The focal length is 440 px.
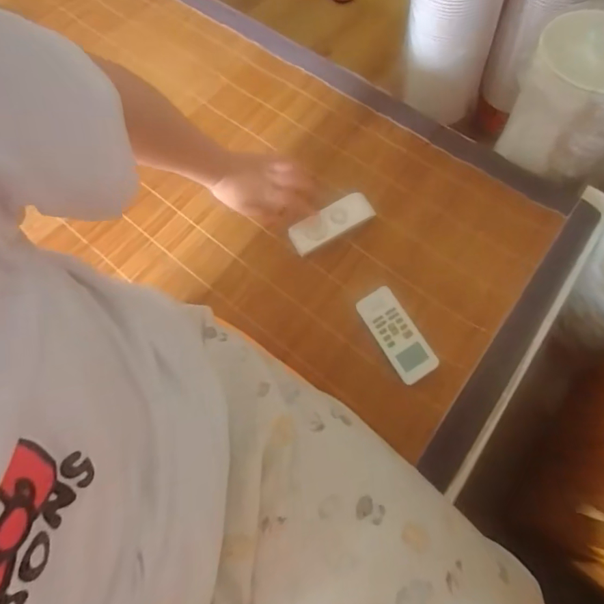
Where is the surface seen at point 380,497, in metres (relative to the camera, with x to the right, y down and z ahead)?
(0.074, 0.169, 0.410)

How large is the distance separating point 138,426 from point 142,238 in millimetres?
443

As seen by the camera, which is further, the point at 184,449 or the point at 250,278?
the point at 250,278

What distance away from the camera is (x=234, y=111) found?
2.507 feet

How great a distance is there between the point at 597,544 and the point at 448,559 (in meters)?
0.19

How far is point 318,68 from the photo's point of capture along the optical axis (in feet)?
2.45

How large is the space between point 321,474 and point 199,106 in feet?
2.11

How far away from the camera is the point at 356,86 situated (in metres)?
0.72

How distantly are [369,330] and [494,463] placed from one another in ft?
1.75

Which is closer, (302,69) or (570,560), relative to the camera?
(570,560)

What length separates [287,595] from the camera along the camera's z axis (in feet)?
1.31

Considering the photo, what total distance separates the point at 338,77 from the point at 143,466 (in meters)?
0.67

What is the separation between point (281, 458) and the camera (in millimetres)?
402

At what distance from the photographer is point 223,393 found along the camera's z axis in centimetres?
43.0

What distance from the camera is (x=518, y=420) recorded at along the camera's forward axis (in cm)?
97.1

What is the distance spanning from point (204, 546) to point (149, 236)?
1.548ft

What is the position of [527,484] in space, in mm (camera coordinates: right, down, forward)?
(438, 343, 840)

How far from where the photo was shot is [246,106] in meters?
0.76

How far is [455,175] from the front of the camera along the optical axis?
0.65 meters

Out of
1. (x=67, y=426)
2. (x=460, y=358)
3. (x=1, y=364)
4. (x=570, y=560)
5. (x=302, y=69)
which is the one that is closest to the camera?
(x=1, y=364)

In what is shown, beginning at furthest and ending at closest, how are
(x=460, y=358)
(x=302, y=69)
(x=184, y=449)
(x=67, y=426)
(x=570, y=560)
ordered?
(x=302, y=69) → (x=570, y=560) → (x=460, y=358) → (x=184, y=449) → (x=67, y=426)

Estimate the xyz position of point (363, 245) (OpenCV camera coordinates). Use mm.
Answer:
(96, -88, 640)

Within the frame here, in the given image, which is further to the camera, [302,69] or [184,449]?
[302,69]
